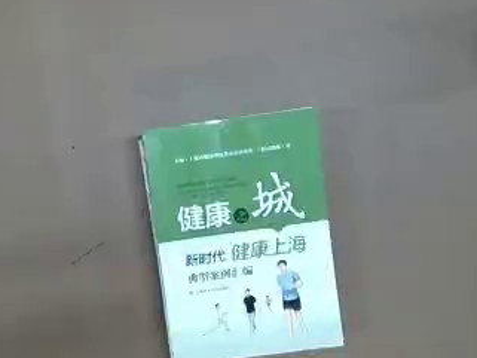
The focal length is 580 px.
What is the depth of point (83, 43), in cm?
60.4
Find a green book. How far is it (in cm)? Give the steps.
Location: (242, 233)
Opposite edges: (226, 119), (258, 355)
Size in pixels = √((258 − 226)² + (355 − 119)²) = 238 px
True size ≈ 23.9 cm
Distance from the camera = focal length × true size ÷ size in pixels = 580 × 23.9 ÷ 238 = 58.2 cm
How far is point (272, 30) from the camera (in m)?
0.607
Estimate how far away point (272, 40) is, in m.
0.607
